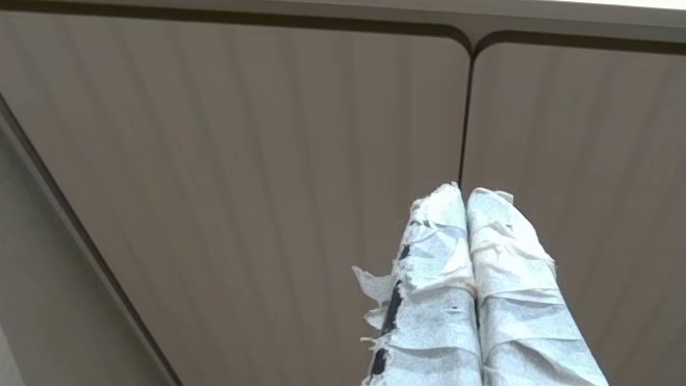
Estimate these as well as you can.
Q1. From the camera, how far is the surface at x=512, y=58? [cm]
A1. 51.2 cm

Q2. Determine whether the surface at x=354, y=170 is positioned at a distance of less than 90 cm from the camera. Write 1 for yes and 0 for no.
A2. 1

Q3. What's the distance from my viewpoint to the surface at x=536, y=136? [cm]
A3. 56.6 cm

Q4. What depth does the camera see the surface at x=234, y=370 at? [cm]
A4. 103.9 cm

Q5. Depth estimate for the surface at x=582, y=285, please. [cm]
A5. 72.5 cm

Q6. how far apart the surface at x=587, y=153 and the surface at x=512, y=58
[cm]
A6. 12.0 cm

